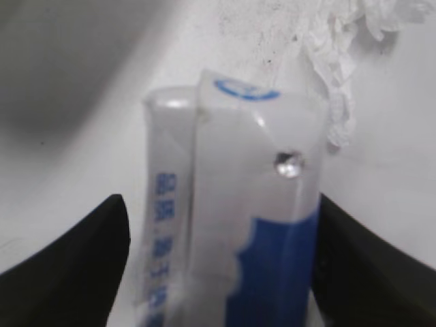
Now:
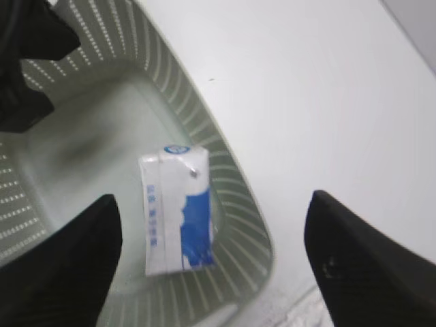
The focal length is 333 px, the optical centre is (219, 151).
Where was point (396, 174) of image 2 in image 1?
out of view
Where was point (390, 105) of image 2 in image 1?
out of view
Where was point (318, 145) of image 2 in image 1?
out of view
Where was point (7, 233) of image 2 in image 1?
out of view
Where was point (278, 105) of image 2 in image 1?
out of view
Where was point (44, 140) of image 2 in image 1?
out of view
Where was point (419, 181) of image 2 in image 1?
out of view
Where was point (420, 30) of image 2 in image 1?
out of view
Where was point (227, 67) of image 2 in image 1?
out of view
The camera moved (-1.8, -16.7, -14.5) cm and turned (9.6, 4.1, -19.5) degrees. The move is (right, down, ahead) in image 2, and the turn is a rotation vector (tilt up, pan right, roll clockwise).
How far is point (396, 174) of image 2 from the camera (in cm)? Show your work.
Match in image 1: out of view, so can't triangulate
Depth by eye: about 33.6 cm
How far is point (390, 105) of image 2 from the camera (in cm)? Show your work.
Match in image 1: out of view, so can't triangulate
Depth by eye: about 33.8 cm
